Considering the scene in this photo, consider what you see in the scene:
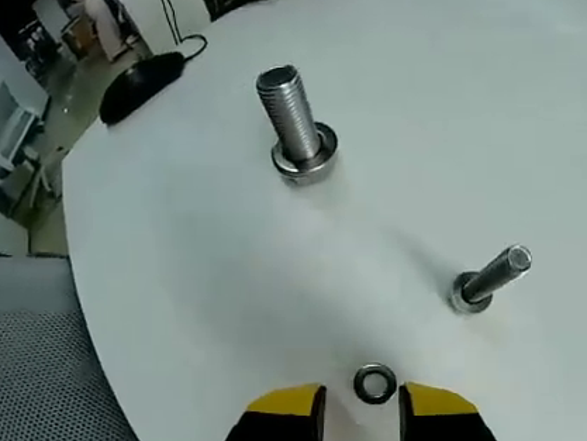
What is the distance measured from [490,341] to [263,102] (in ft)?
0.49

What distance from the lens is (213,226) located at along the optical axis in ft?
0.58

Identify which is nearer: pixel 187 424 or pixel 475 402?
pixel 475 402

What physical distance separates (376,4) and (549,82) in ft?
0.63

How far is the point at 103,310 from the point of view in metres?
0.18

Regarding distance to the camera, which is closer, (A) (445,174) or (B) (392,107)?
(A) (445,174)

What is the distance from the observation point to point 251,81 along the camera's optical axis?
0.23 metres

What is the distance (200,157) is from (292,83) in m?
0.11

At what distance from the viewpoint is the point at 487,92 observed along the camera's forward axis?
16.5 centimetres

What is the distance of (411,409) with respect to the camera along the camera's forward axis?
3.00 inches

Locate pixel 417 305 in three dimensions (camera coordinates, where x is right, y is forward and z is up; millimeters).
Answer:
(57, 125, -39)

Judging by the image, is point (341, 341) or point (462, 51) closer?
point (341, 341)

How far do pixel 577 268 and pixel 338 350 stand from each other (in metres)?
0.14

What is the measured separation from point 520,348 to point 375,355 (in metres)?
0.07

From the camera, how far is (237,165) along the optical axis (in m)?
0.19

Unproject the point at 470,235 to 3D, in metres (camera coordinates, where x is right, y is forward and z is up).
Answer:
(0.089, 0.130, -0.006)

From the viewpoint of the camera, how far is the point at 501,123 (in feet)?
0.50

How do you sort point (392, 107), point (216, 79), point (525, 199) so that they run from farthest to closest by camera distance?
1. point (216, 79)
2. point (392, 107)
3. point (525, 199)

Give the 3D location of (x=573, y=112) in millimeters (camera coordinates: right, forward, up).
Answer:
(207, 140, 96)

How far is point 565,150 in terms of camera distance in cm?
13.1

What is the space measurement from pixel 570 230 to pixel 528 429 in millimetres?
113

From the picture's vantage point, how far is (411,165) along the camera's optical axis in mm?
155

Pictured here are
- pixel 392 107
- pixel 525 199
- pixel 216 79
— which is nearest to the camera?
pixel 525 199
